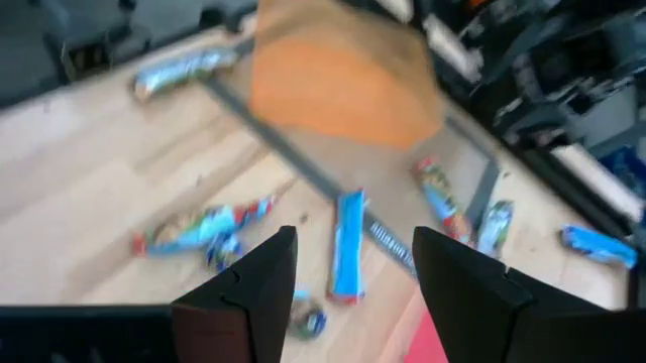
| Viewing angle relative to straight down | 35 deg |
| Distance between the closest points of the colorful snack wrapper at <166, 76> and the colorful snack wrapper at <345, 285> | 0.21 meters |
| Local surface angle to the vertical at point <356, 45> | 7 deg |
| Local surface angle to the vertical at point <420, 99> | 3 deg |
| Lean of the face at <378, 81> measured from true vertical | 87 deg |
